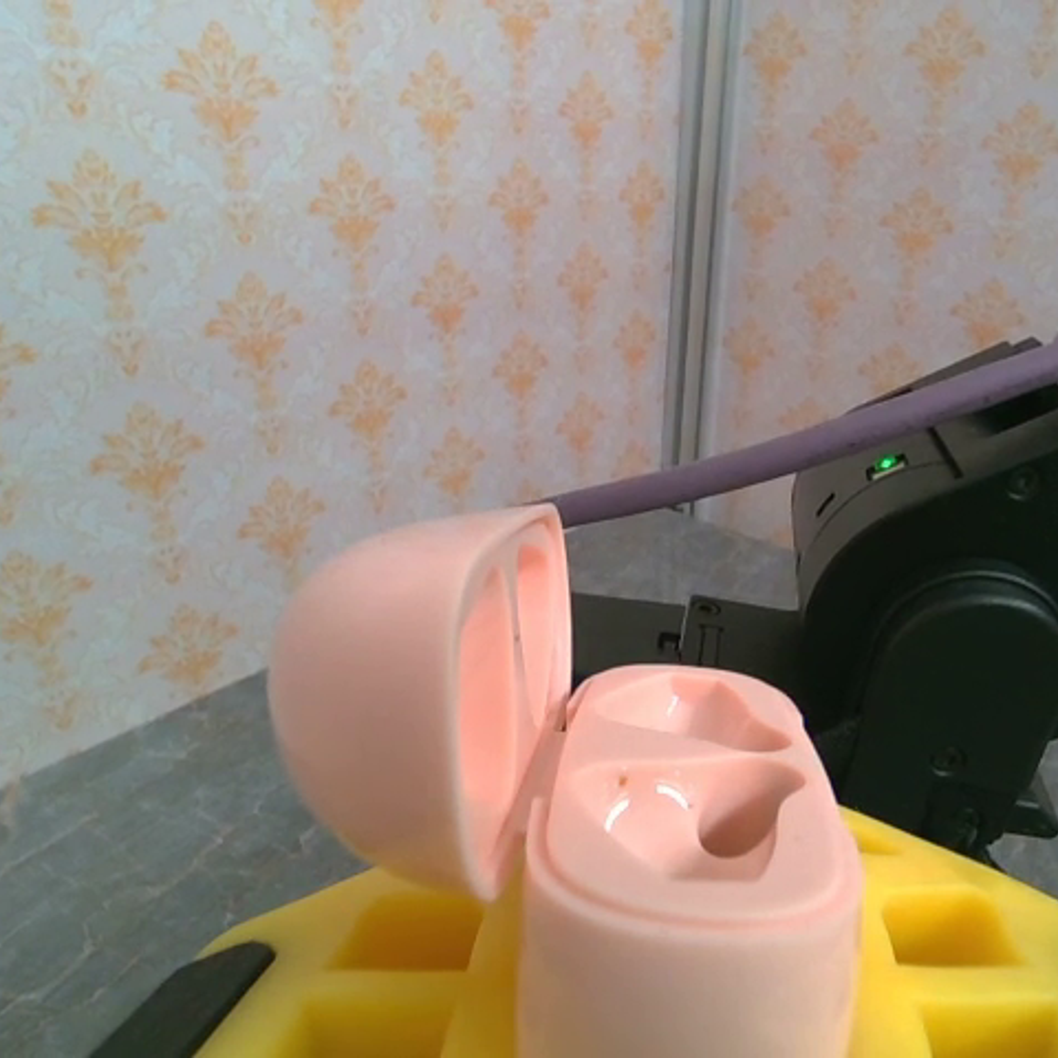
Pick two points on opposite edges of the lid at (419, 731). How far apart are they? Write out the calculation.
Actual size ≈ 2.4 cm
Edge pixels: (419, 525), (419, 882)
Size in pixels = 882 - 525 = 357 px
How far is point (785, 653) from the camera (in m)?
0.20
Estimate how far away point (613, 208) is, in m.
0.72
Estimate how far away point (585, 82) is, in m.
0.65
